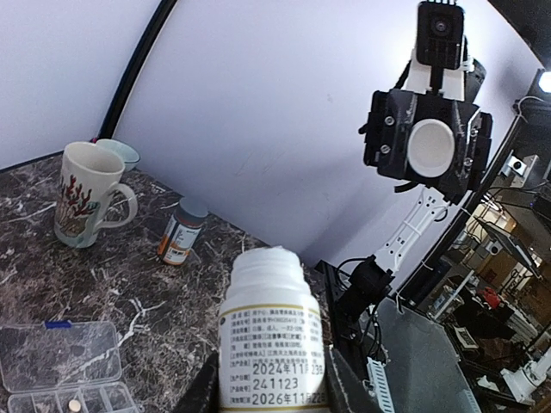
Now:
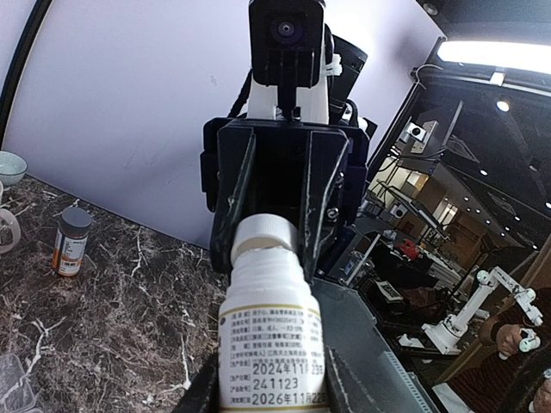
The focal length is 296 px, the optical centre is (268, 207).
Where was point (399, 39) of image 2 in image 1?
[502, 70]
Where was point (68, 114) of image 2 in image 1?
[183, 116]
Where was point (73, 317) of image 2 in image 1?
[173, 304]
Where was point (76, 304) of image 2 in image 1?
[177, 291]
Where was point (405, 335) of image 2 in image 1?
[484, 377]
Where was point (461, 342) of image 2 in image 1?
[536, 393]
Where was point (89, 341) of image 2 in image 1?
[187, 329]
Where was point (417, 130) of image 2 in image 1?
[519, 164]
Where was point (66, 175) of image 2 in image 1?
[175, 174]
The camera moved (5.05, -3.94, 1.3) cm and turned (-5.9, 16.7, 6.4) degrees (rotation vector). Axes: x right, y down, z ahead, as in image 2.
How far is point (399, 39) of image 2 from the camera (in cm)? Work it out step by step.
Same point in image 1: (502, 70)
Lens distortion: too large to triangulate
Estimated depth ≈ 69.7 cm
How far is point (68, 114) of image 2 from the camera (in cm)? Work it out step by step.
Same point in image 1: (183, 116)
Lens distortion: too large to triangulate
Estimated depth ≈ 59.7 cm
